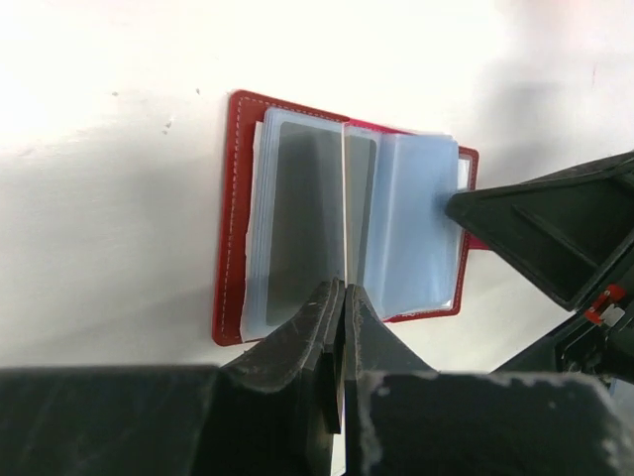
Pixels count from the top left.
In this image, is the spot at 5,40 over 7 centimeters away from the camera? yes
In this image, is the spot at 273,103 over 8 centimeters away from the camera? yes
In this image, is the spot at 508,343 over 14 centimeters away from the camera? yes
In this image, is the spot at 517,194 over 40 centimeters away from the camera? no
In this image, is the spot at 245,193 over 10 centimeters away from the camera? yes
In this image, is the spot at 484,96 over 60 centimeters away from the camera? no
